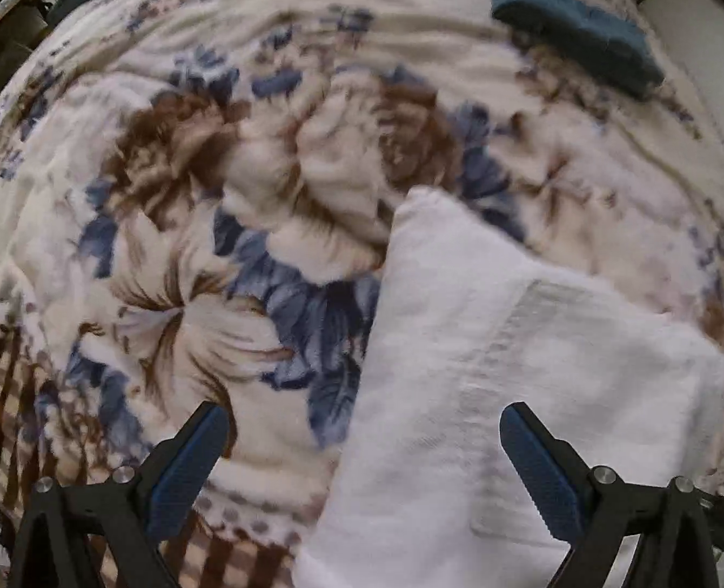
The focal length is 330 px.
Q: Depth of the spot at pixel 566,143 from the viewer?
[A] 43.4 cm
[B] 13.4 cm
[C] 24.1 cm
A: C
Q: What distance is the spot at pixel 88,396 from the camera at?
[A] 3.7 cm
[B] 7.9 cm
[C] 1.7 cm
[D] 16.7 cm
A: D
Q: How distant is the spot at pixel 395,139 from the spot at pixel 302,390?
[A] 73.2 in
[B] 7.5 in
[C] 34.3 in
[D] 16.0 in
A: B
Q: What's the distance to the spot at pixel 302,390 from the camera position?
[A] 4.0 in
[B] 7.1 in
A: B
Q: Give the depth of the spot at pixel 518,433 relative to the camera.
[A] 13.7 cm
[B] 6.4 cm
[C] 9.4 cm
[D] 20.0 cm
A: C
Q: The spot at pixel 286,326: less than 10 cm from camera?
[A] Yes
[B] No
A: B
